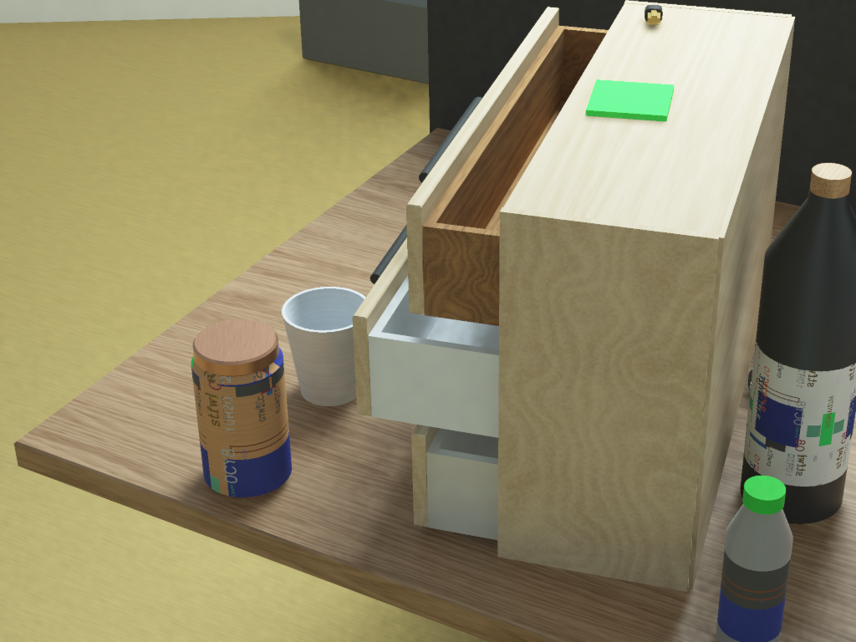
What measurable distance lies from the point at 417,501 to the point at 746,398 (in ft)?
1.223

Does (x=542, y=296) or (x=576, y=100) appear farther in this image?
(x=576, y=100)

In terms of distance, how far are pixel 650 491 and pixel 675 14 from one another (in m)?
0.500

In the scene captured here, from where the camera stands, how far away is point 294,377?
1547mm

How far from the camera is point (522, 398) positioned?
1.218m

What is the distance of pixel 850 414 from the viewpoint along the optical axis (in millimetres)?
1296

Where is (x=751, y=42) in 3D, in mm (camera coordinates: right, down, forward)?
(293, -253, 1420)

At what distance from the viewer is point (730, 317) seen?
4.085ft

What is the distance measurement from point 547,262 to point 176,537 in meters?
1.365

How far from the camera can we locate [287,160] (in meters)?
3.518

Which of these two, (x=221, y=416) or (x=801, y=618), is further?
(x=221, y=416)

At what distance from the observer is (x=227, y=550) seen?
2347mm

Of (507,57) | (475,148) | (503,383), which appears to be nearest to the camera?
(503,383)

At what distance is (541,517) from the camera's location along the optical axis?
50.07 inches

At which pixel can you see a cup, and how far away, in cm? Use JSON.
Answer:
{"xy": [323, 349], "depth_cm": 145.7}

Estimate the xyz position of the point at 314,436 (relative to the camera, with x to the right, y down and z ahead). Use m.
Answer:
(-0.106, 0.108, 1.460)

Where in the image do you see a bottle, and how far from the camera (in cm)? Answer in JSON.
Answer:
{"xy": [807, 354], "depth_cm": 125.0}

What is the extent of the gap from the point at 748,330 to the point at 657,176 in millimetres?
330

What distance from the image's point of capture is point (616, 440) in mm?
1211
